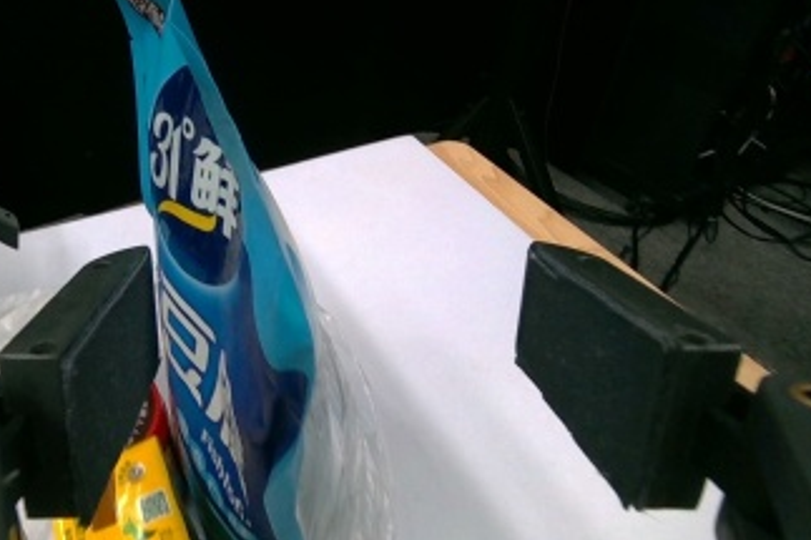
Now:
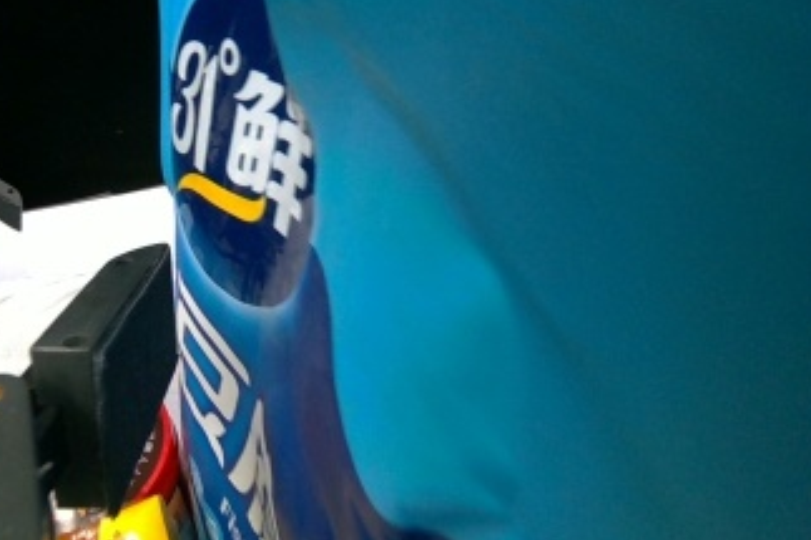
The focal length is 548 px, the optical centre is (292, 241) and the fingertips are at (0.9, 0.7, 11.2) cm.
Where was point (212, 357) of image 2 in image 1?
[189, 328]
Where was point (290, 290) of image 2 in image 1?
[233, 273]
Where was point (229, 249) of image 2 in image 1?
[195, 250]
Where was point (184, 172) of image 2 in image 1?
[161, 199]
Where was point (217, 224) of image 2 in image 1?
[186, 234]
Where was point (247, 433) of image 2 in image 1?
[216, 376]
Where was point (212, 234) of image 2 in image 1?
[183, 241]
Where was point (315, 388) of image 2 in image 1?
[249, 333]
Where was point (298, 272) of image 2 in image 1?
[237, 261]
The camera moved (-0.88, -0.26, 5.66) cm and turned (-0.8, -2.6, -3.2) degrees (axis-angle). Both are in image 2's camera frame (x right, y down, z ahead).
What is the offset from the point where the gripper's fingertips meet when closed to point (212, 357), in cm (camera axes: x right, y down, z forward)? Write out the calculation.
In image 1: (189, 328)
Lens distortion: small
Corrected for the turn = (189, 328) rotated by (0.8, 2.6, 3.2) degrees = (210, 314)
Shift in y = 314 - 357 = -43 px
Pixels from centre = 314 - 241 = 73 px
Depth = (focal length * move down - pixels from centre * move ahead) / shift = (548 * (-0.26) - 73 * 5.66) / (-43) = (-142.48 - 413.18) / (-43) = -555.66 / (-43) = 12.9 cm
Right of the camera = (x - centre x) * depth / focal length = (212 - 292) * 12.9 / 548 = -1.9 cm
Down from the camera = (y - centre y) * depth / focal length = (357 - 241) * 12.9 / 548 = 2.7 cm
From the fingertips = (right, down, depth) - fingertips = (-1.9, 2.7, 12.9) - (0.9, 0.7, 11.2) = (-2.8, 2.0, 1.7) cm
Between the fingers? no
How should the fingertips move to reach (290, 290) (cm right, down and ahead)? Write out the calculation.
In image 1: (233, 273)
Lens distortion: small
Corrected for the turn = (233, 273) rotated by (0.8, 2.6, 3.2) degrees = (257, 263)
Shift in x = 257 - 290 = -33 px
Pixels from centre = 257 - 292 = -35 px
Depth = (focal length * move right - pixels from centre * move ahead) / shift = (548 * (-0.88) - (-35) * 5.66) / (-33) = (-482.24 - (-198.1)) / (-33) = -284.14 / (-33) = 8.6 cm
Right of the camera = (x - centre x) * depth / focal length = (290 - 292) * 8.6 / 548 = 0.0 cm
Down from the camera = (y - centre y) * depth / focal length = (290 - 241) * 8.6 / 548 = 0.8 cm
From the fingertips = (right, down, depth) - fingertips = (0.0, 0.8, 8.6) - (0.9, 0.7, 11.2) = (-0.9, 0.1, -2.6) cm
Between the fingers? maybe
